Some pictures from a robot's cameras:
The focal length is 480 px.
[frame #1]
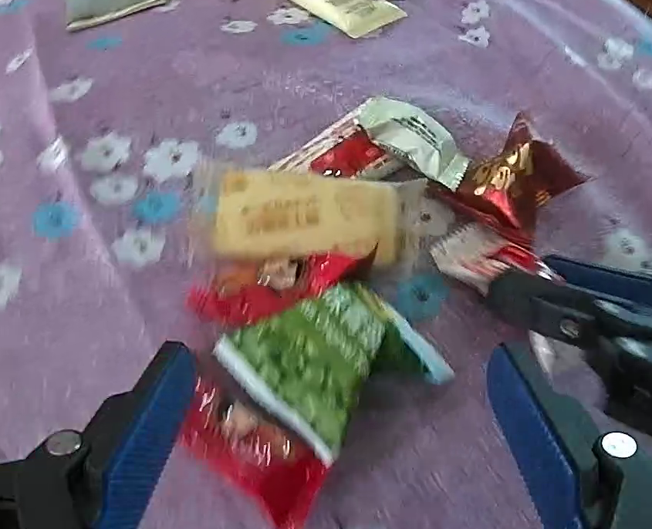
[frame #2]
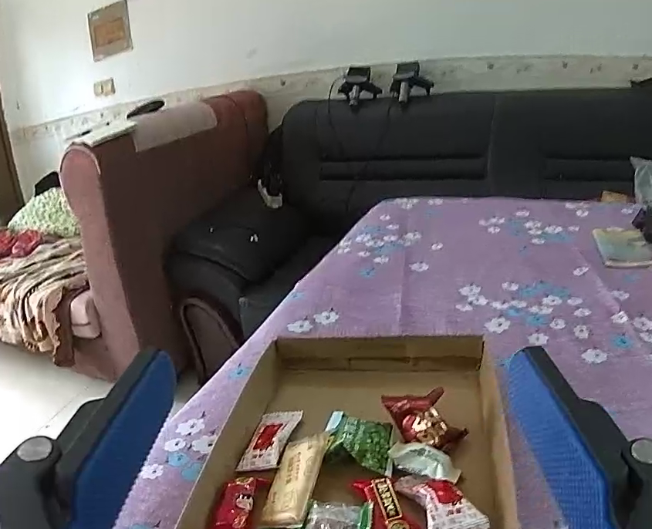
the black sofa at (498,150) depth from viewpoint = 57.6 in.
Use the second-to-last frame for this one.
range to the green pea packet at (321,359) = 5.5 in.
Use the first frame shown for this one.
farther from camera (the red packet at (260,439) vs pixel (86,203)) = Pixel (86,203).
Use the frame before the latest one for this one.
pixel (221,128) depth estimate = 8.5 in.
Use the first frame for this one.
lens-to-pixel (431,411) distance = 6.1 in.
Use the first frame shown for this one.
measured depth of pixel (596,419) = 6.0 in.
